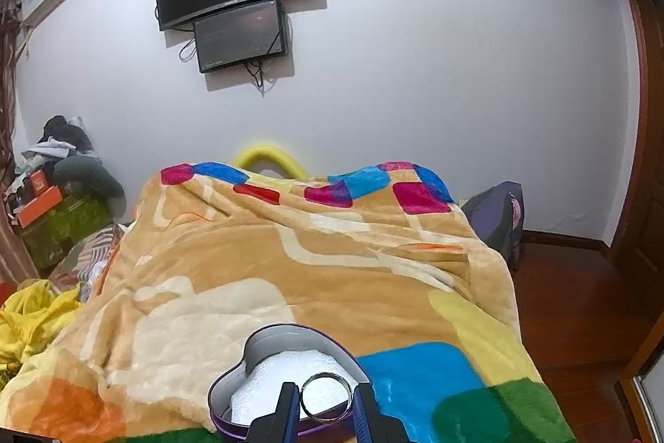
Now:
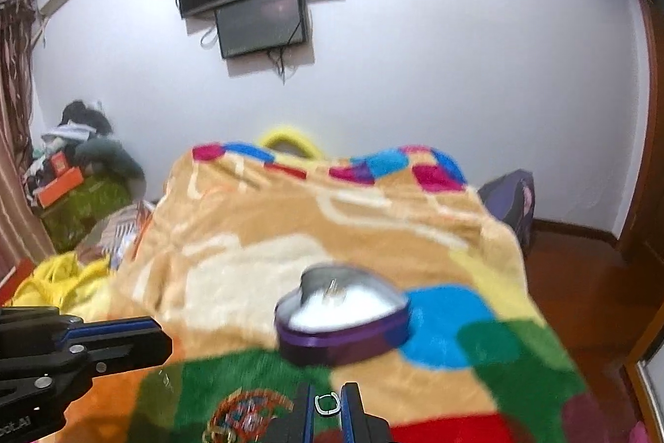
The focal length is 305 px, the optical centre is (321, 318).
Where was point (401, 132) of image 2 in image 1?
[384, 146]
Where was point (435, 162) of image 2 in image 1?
[418, 180]
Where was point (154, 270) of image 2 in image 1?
[104, 321]
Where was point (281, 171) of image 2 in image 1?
[253, 194]
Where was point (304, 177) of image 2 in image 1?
[277, 200]
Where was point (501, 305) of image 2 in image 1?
[490, 365]
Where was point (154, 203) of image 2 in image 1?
[127, 227]
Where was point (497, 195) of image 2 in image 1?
[485, 209]
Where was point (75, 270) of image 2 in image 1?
[45, 301]
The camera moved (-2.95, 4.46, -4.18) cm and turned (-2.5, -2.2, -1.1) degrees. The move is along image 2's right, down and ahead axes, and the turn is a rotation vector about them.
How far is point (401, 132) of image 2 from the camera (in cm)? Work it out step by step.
Match in image 1: (384, 146)
Lens distortion: too large to triangulate
Estimated depth ≈ 119.5 cm
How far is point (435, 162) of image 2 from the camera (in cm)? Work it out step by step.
Match in image 1: (418, 180)
Lens distortion: too large to triangulate
Estimated depth ≈ 62.9 cm
